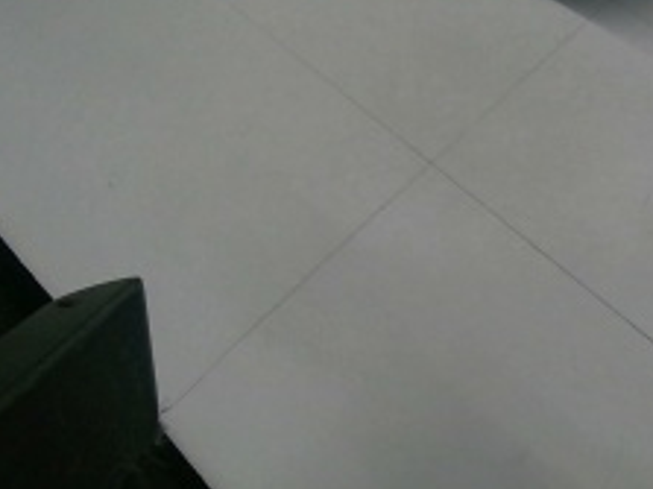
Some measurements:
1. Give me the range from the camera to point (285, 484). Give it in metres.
0.165 metres.
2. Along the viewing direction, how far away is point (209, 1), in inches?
9.5 inches.
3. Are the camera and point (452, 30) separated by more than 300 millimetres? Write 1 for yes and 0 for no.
0
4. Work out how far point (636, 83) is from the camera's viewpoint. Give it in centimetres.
19.9 centimetres.
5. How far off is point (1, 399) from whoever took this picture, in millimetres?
66 millimetres.
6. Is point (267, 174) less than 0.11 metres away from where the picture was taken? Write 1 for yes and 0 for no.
0
